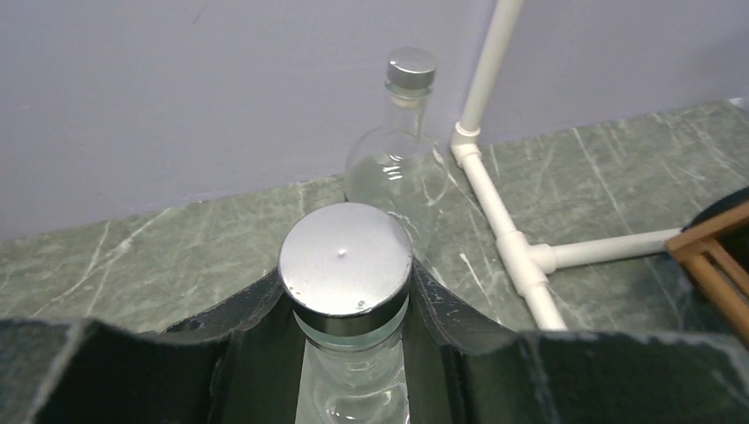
**Question:** I need the width of the chrome bottle cap located at x=344, y=258. Reply in plain English.
**Answer:** About 3.2 centimetres.

**Question:** please estimate depth for the chrome bottle cap located at x=344, y=258
Reply in plain English.
**Answer:** Approximately 8.8 centimetres.

